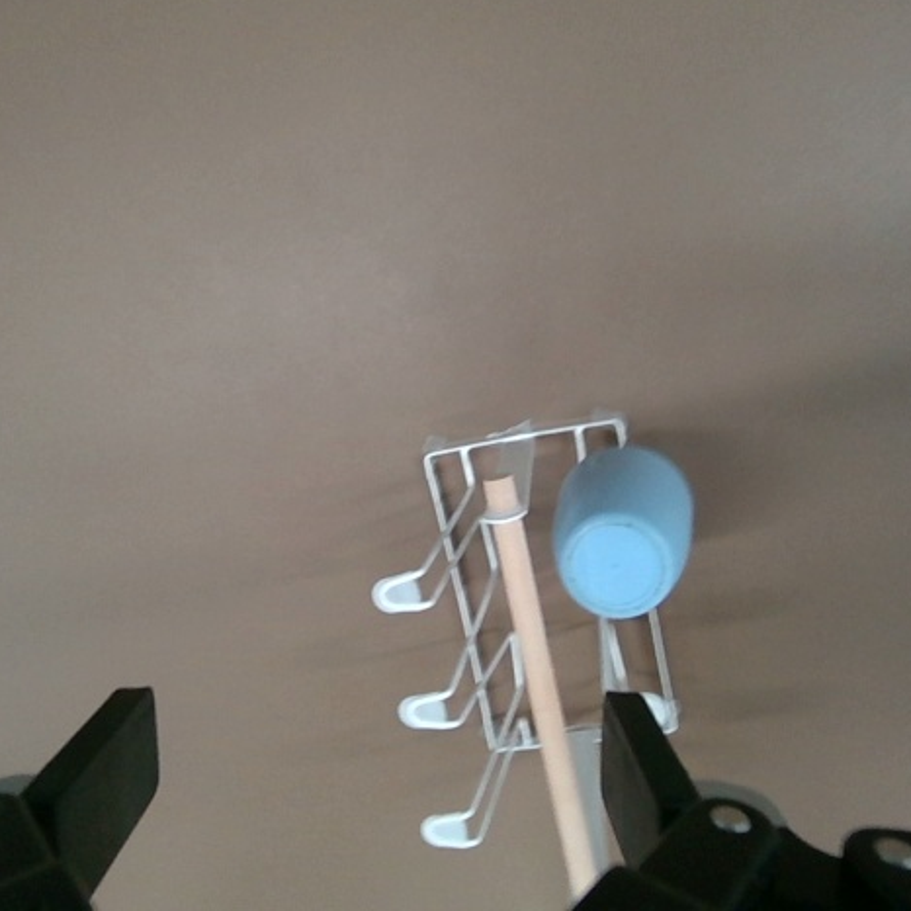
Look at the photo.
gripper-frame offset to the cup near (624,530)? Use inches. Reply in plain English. From the current fingertip position, the cup near (624,530) is reached by moving 4.0 inches to the right, 0.3 inches up and 7.4 inches forward.
